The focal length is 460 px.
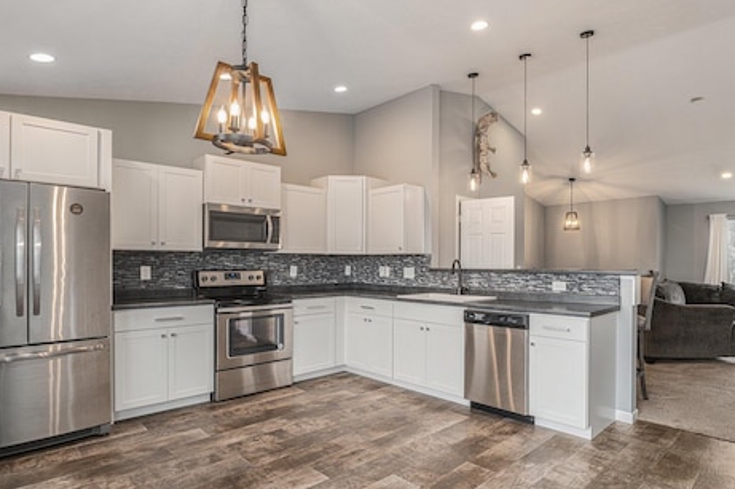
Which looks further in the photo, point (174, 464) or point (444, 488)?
point (174, 464)

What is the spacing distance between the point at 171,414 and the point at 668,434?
3830 mm

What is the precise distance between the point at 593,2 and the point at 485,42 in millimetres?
903

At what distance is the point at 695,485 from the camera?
240 centimetres

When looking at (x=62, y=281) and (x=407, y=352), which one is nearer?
(x=62, y=281)

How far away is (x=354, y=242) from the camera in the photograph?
5217mm

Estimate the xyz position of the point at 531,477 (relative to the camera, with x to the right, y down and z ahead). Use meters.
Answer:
(0.96, 1.36, 2.58)

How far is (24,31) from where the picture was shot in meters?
3.16

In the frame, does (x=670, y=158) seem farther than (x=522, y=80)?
Yes

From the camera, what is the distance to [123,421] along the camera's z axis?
3.77 metres

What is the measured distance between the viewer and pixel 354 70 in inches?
172

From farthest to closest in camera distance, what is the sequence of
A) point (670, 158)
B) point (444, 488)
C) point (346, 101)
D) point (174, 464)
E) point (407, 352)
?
point (670, 158), point (346, 101), point (407, 352), point (174, 464), point (444, 488)

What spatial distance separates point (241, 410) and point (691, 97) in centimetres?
559

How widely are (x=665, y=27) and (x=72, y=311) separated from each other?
497cm

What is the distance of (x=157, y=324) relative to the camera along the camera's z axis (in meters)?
3.88

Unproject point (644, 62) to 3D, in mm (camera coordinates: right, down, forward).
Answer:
(2763, -1806, 4358)

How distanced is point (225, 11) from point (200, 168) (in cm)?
180

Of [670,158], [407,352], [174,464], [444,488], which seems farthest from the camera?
[670,158]

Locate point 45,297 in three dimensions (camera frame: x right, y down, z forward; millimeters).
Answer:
(-2102, 352, 3297)

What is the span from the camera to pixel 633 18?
3407mm

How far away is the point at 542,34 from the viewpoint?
3.69m

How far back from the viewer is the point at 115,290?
4310 millimetres

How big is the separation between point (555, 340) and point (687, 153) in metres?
4.82
